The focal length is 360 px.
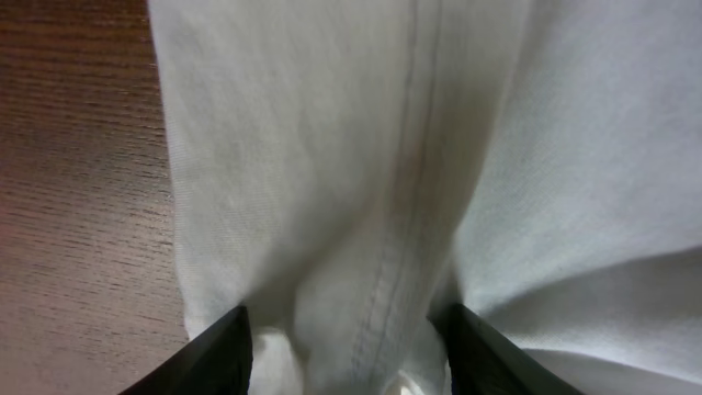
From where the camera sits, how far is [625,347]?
93mm

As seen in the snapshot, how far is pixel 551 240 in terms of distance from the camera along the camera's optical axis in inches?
3.39

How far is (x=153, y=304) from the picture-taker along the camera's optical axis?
119mm

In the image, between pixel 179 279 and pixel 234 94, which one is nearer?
pixel 234 94

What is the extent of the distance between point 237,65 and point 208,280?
0.210ft

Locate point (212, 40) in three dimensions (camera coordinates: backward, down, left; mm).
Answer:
(-81, -36, 32)

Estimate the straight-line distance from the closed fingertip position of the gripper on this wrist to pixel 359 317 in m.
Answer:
0.007

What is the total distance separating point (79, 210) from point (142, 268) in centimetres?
2.5

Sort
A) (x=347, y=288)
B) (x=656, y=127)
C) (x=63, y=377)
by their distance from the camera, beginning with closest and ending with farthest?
(x=656, y=127) → (x=347, y=288) → (x=63, y=377)

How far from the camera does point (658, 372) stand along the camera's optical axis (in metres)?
0.093

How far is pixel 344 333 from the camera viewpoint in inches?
4.10

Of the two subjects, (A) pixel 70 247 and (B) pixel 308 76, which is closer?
(B) pixel 308 76

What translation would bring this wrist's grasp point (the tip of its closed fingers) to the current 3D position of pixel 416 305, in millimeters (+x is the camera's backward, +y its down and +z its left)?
(-2, -4, -18)

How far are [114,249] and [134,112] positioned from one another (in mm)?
48

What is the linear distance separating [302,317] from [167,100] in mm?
70

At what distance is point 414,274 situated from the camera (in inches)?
3.70

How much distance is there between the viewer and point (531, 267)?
8.9cm

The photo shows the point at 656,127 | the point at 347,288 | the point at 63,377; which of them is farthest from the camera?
the point at 63,377

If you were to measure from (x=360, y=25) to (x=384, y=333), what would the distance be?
80mm

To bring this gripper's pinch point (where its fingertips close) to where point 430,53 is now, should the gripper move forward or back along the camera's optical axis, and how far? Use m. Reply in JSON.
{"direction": "back", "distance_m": 0.021}

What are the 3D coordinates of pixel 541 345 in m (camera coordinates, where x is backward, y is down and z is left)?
(-0.097, 0.040, -0.052)

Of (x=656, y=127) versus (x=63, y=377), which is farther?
(x=63, y=377)

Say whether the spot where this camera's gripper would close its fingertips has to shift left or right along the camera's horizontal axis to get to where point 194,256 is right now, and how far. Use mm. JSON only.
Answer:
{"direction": "left", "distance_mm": 46}

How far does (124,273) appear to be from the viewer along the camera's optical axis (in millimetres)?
115

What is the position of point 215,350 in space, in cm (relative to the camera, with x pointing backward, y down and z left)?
(-7.1, 3.1, 2.8)

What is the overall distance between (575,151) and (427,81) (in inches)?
1.44

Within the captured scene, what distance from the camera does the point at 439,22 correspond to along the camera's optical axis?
0.235ft
